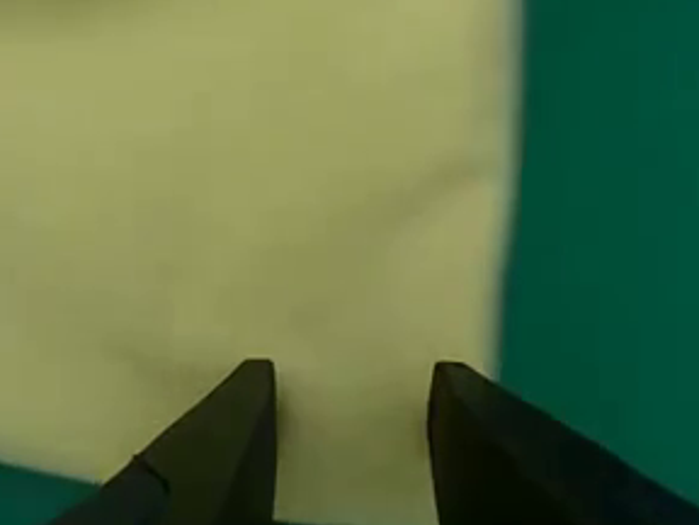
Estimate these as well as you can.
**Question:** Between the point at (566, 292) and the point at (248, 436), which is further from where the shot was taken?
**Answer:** point at (566, 292)

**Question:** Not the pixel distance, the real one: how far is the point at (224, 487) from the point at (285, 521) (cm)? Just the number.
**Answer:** 6.2

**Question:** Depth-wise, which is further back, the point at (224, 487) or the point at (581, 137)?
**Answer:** point at (581, 137)

